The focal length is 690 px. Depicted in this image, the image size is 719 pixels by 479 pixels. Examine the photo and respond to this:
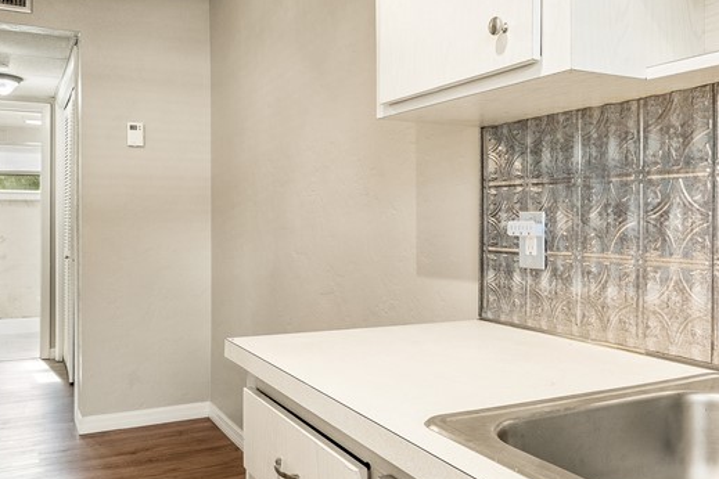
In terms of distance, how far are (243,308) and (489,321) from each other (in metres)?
1.95

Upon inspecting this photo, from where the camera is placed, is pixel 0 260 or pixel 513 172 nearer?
pixel 513 172

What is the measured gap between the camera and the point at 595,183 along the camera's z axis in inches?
52.1

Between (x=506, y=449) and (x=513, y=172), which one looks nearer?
(x=506, y=449)

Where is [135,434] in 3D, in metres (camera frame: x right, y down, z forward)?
(-1.16, 1.01, 3.68)

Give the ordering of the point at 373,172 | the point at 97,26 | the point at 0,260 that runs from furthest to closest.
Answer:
the point at 0,260
the point at 97,26
the point at 373,172

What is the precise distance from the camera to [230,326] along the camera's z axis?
3.56m

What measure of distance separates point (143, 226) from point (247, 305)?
0.92m

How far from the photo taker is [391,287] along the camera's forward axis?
81.4 inches

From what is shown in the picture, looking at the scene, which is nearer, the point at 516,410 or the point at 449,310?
the point at 516,410

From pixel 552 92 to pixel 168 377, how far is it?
127 inches

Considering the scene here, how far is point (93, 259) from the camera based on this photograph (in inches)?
147

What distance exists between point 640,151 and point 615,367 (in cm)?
39

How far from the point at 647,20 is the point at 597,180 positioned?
35 cm

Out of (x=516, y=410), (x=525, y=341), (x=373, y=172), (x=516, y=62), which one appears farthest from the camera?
(x=373, y=172)

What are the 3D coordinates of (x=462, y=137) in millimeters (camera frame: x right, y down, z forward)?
(263, -260, 1732)

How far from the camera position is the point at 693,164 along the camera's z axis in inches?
44.1

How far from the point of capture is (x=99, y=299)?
3745 mm

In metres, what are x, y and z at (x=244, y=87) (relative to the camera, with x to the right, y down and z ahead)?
(-0.55, -0.74, 3.37)

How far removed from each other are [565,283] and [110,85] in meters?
3.05

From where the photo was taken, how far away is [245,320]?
3.32 meters

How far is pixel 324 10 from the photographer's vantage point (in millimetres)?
2488

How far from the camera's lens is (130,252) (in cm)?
381
